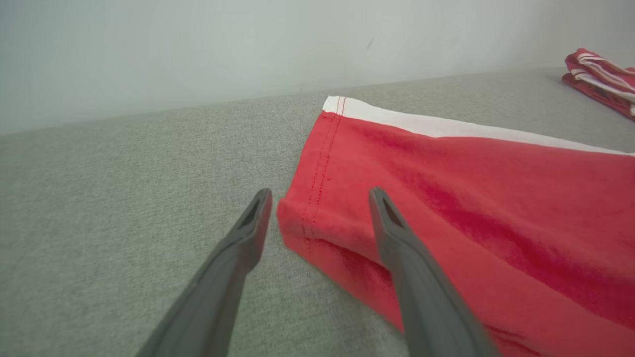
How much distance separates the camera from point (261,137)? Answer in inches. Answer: 7.9 in.
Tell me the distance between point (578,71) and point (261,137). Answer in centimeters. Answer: 44.4 cm.
